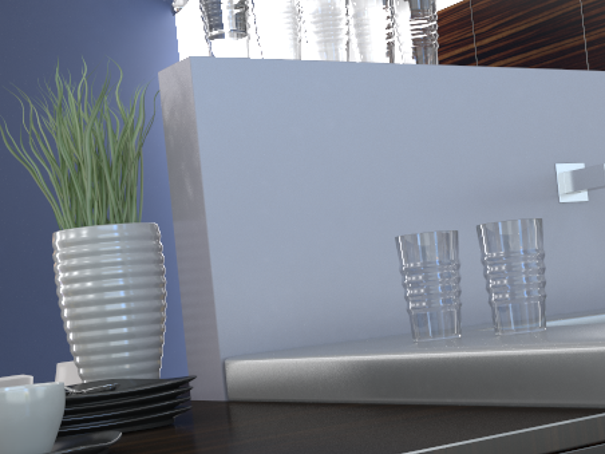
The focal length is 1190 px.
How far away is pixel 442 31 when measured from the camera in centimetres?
646

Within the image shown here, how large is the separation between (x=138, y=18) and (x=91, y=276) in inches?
283

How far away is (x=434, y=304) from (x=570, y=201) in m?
0.66

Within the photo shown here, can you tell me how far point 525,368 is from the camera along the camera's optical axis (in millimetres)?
1026

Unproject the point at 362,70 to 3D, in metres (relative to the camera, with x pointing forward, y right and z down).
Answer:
(1.69, 0.09, -0.22)

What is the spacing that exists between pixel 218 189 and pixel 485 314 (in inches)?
18.3

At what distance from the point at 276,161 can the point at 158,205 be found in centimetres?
696

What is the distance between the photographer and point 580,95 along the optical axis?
6.26 ft

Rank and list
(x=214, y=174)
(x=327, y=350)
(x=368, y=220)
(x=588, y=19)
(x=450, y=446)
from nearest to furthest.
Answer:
(x=450, y=446), (x=327, y=350), (x=214, y=174), (x=368, y=220), (x=588, y=19)

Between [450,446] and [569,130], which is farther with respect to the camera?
[569,130]

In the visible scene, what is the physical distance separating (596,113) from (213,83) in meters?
0.69

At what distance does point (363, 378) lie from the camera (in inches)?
49.1

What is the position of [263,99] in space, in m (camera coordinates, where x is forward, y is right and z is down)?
(1.60, -0.05, -0.17)

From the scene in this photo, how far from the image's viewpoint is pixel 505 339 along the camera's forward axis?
1.14m

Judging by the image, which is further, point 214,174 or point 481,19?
point 481,19

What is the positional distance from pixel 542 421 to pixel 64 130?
940 mm

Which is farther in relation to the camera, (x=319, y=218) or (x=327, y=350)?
(x=319, y=218)

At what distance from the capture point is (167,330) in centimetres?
843

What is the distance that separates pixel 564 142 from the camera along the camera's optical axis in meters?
1.88

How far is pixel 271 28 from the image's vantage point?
1.66m

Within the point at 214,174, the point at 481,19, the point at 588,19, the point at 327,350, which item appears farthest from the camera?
the point at 481,19

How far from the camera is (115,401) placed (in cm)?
120

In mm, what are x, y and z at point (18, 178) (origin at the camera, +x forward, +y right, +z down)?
(8016, -1857, -312)
